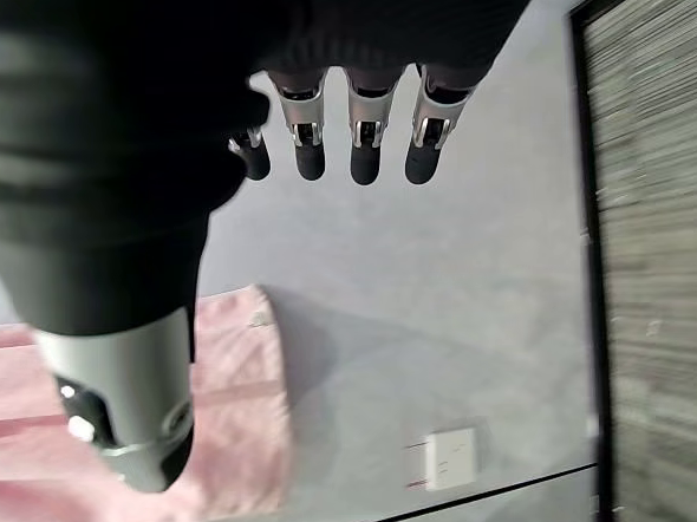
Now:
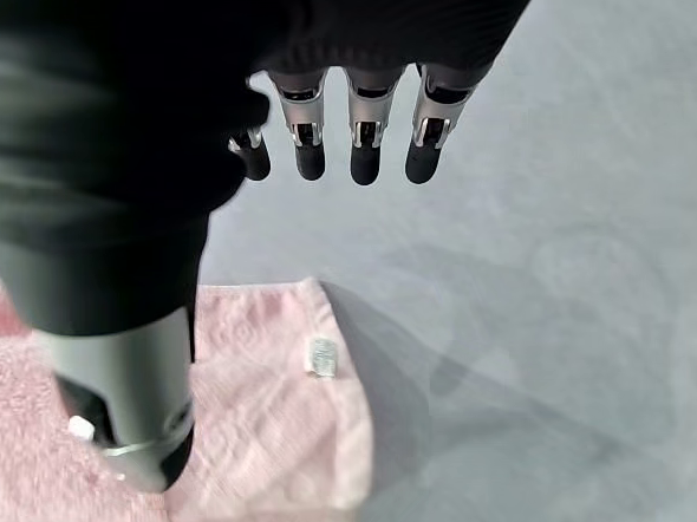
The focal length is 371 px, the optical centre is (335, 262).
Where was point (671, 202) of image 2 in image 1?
[472, 201]
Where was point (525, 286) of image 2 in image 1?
[383, 274]
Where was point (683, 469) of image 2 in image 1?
[523, 364]
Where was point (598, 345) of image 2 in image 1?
[439, 298]
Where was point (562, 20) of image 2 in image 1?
hidden
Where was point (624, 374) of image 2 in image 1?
[461, 312]
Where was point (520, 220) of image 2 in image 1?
[372, 237]
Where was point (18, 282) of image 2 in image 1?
on the gripper
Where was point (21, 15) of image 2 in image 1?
on the gripper
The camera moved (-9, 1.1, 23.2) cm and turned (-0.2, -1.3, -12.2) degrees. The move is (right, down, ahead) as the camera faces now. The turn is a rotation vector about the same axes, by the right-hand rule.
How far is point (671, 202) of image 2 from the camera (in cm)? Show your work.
Same point in image 1: (472, 201)
Lens distortion: small
Without the rotation = (472, 201) rotated by (0.2, 1.3, 12.2) degrees = (492, 231)
Shift in x = 492 − 671 = -179 px
Pixels from centre = 492 − 335 = 157 px
Depth = (focal length × move right − pixels from centre × move ahead) ÷ shift = (371 × (-9) − 157 × 23.2) ÷ (-179) = (-3339 − 3642.4) ÷ (-179) = -6981.4 ÷ (-179) = 39.0 cm
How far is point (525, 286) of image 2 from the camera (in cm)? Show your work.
Same point in image 1: (383, 274)
Lens distortion: small
Without the rotation = (383, 274) rotated by (0.2, 1.3, 12.2) degrees = (388, 284)
Shift in x = 388 − 525 = -137 px
Pixels from centre = 388 − 335 = 53 px
Depth = (focal length × move right − pixels from centre × move ahead) ÷ shift = (371 × (-9) − 53 × 23.2) ÷ (-137) = (-3339 − 1229.6) ÷ (-137) = -4568.6 ÷ (-137) = 33.3 cm
